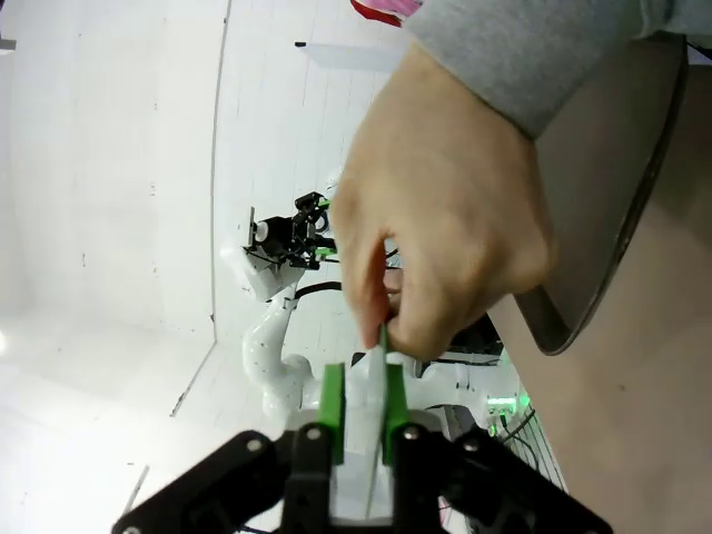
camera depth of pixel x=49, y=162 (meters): 2.849
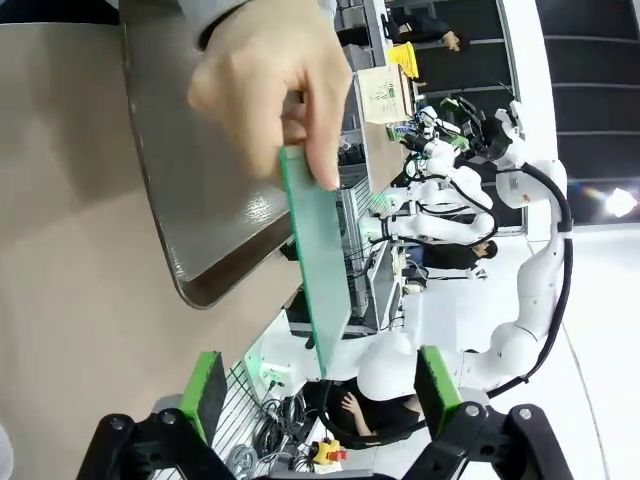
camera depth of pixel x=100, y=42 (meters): 0.367
